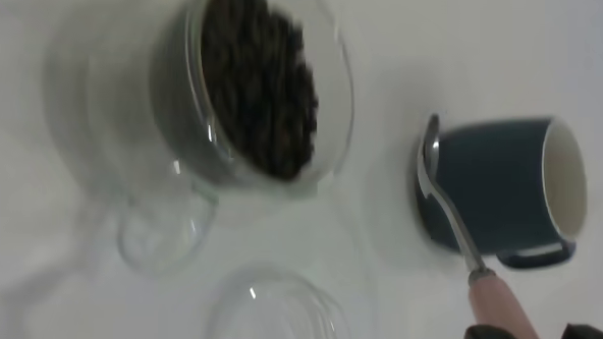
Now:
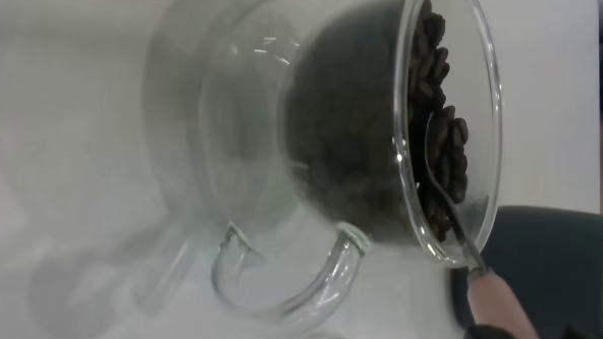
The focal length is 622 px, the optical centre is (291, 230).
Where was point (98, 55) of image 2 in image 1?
out of view
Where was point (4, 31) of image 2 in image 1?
out of view
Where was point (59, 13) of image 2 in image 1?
out of view
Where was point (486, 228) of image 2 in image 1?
[345, 160]
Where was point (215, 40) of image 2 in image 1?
[102, 53]
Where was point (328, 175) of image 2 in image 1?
[179, 147]
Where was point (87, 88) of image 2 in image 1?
out of view
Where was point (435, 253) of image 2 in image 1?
[271, 192]
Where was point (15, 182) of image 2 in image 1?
out of view
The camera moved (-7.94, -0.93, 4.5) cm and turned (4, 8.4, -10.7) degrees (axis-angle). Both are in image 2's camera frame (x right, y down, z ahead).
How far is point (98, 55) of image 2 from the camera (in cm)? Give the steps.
In image 1: out of view, so can't triangulate
Depth ≈ 17.8 cm
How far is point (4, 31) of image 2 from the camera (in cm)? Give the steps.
In image 1: out of view, so can't triangulate
Depth ≈ 15.5 cm
